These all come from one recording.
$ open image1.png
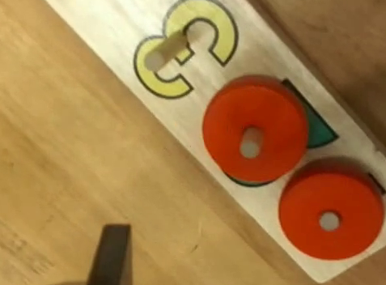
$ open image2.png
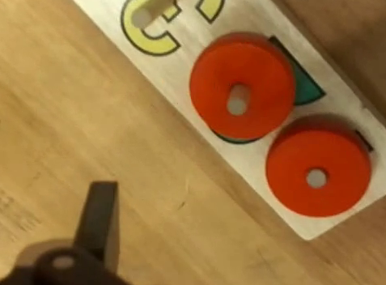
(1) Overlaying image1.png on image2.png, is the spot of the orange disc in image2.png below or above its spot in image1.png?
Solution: above
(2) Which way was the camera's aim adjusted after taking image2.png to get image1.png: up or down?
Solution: up
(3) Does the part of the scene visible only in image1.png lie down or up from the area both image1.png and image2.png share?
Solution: up
